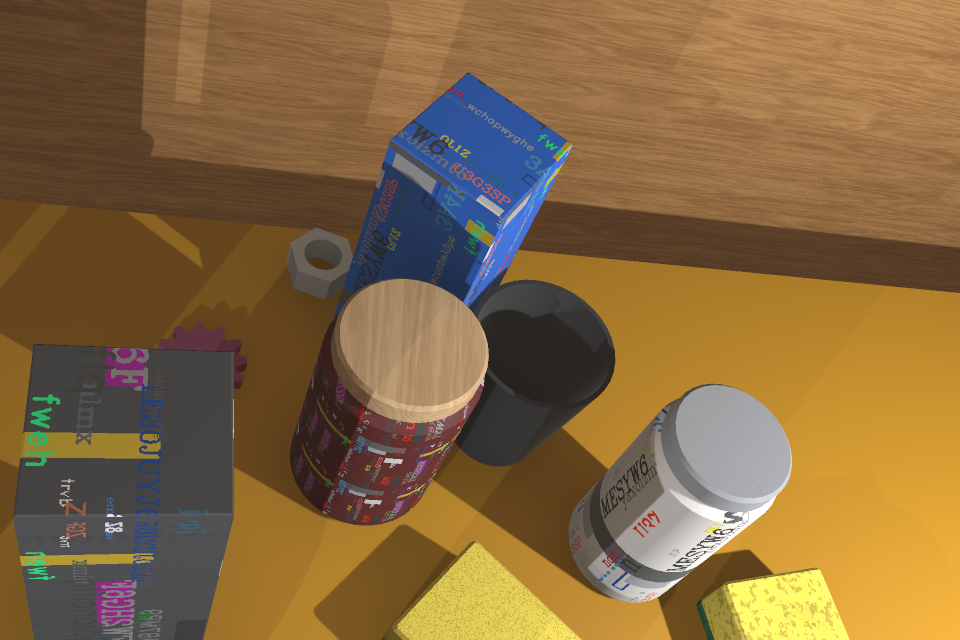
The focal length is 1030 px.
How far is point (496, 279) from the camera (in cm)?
61.8
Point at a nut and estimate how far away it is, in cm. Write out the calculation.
Position in the image: (323, 250)
Opposite edges: (307, 292), (327, 232)
Size in the image = sqrt((327 - 307)^2 + (292 - 232)^2) = 63 px
Actual size ≈ 4.2 cm
Depth = focal length * actual size / size in the image = 1030 * 4.2 / 63 = 68.7 cm
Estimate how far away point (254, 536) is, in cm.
57.6
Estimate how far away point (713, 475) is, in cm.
51.0
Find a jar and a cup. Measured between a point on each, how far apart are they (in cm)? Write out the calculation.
Jar: pixel (680, 492), depth ≈ 52.0 cm
Cup: pixel (538, 365), depth ≈ 65.3 cm
Offset across the image ≈ 8.6 cm
Depth offset = 65.3 - 52.0 = 13.3 cm
Total distance = sqrt(offset across the image^2 + depth offset^2) = sqrt(8.6^2 + 13.3^2) = 15.8 cm
